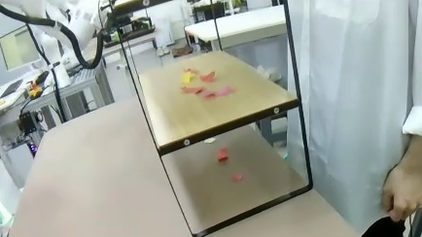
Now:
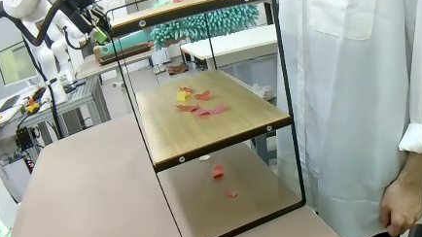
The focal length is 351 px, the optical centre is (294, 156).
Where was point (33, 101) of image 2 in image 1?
[36, 85]
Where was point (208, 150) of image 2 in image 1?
[214, 132]
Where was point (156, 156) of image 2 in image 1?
[160, 139]
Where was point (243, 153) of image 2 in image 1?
[248, 136]
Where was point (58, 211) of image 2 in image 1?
[61, 195]
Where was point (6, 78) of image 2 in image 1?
[9, 63]
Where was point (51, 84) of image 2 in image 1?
[54, 68]
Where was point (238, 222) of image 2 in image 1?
[244, 207]
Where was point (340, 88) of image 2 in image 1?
[349, 71]
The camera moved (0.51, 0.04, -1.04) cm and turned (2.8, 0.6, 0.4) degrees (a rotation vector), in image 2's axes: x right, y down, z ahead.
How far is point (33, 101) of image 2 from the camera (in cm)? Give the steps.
In image 1: (36, 85)
Lens distortion: too large to triangulate
Depth by eye ≈ 212.4 cm
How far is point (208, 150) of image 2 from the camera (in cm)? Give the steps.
In image 1: (214, 132)
Lens distortion: small
Corrected for the turn = (214, 132) rotated by (-2.8, -0.6, -0.4) degrees = (210, 150)
Shift in x = 210 - 208 = 2 px, too small to triangulate
Depth by eye ≈ 46.3 cm
